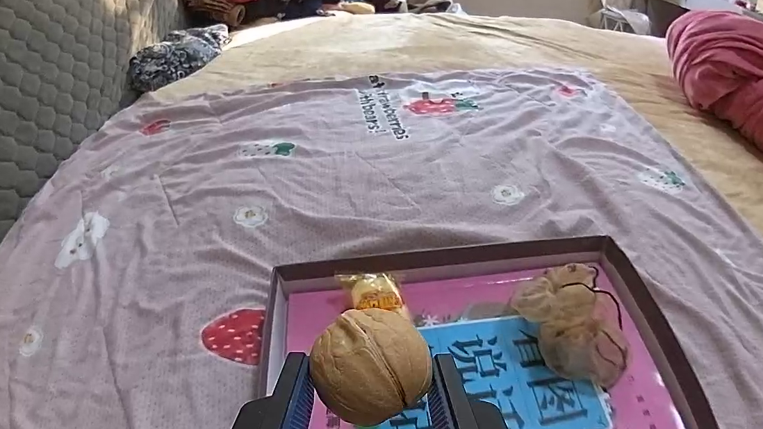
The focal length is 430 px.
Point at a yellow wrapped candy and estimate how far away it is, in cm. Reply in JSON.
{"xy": [373, 292], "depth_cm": 32.4}
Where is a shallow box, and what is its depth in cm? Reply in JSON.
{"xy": [668, 341], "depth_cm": 27.2}
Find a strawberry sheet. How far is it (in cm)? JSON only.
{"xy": [187, 209], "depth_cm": 45.1}
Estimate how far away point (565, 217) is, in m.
0.408
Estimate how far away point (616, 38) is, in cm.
116.0
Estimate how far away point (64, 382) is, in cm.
28.4
